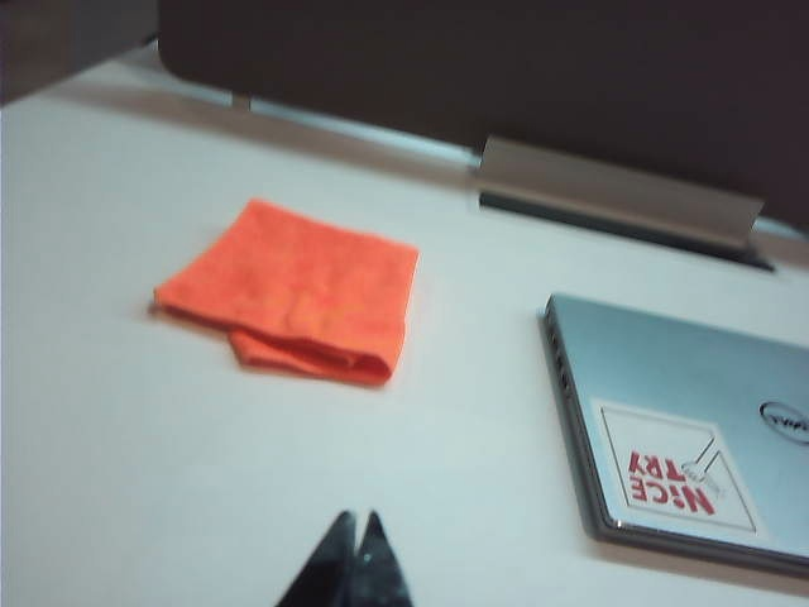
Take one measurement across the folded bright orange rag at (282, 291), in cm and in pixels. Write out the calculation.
True size ~ 16.3 cm
Edges: (191, 264), (405, 328)
Apparent size = sqrt((405 - 191)**2 + (328 - 264)**2) = 223 px
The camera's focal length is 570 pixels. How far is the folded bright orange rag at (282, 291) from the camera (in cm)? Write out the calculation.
Distance from the camera = focal length * true size / apparent size = 570 * 16.3 / 223 = 41.7 cm
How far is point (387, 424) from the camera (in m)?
0.355
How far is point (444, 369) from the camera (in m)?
0.409
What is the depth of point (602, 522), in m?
0.312
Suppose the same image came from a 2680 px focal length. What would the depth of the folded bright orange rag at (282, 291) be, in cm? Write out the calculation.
Distance from the camera = focal length * true size / apparent size = 2680 * 16.3 / 223 = 195.9 cm
